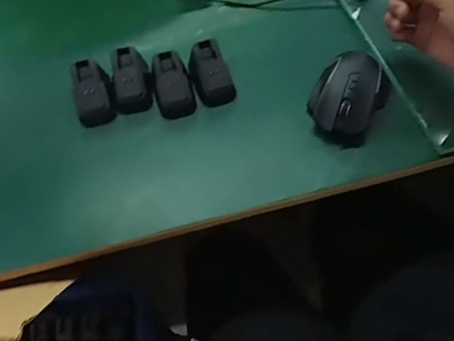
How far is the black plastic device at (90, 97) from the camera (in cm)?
49.4
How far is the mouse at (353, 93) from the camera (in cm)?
48.0
